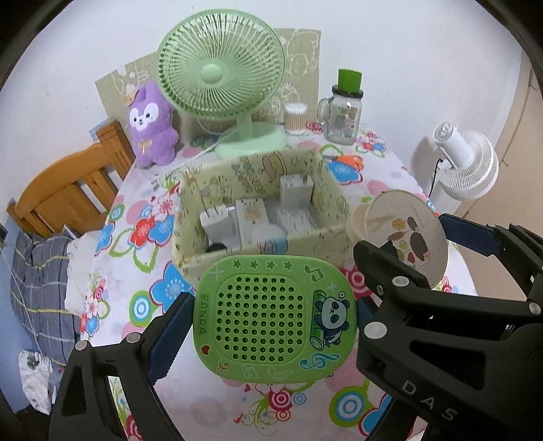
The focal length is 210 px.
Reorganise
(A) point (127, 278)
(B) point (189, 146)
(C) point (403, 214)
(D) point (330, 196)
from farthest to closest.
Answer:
(B) point (189, 146) > (A) point (127, 278) > (D) point (330, 196) > (C) point (403, 214)

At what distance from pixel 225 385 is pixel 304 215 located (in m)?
0.26

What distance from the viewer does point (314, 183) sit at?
292 millimetres

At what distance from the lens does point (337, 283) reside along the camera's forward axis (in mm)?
110

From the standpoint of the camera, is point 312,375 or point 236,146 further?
point 236,146

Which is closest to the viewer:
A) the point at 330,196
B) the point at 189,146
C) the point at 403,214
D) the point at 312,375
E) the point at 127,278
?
the point at 312,375

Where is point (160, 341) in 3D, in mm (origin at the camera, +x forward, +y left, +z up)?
(68, 46, -43)

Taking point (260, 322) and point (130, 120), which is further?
point (130, 120)

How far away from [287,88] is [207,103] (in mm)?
279

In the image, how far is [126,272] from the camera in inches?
11.32

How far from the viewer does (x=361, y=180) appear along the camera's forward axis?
0.38 metres

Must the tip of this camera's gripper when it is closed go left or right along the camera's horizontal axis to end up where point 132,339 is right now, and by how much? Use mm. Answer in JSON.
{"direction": "left", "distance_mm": 59}

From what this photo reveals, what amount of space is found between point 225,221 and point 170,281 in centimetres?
12.5

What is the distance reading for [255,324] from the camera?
0.10m

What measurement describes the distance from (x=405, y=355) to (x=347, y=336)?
5.6 centimetres

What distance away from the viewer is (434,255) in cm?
10.9

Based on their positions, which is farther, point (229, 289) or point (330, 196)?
point (330, 196)

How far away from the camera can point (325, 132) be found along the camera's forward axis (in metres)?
0.46

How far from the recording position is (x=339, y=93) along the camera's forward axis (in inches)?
13.86

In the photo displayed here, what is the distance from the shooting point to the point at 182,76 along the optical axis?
0.23 metres

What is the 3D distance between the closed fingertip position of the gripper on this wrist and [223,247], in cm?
18.1

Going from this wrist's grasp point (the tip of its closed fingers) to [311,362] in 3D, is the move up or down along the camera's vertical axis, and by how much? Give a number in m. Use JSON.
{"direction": "down", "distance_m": 0.030}

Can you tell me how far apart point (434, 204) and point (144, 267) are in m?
1.39

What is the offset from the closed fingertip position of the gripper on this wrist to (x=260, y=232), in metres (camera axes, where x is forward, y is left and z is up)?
(0.154, 0.018, 0.041)

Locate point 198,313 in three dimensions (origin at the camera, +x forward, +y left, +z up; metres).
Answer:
(0.104, 0.042, -0.042)

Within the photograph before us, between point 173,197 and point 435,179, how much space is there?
32.18 inches

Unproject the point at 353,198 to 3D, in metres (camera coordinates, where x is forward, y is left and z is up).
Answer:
(0.352, -0.142, 0.069)
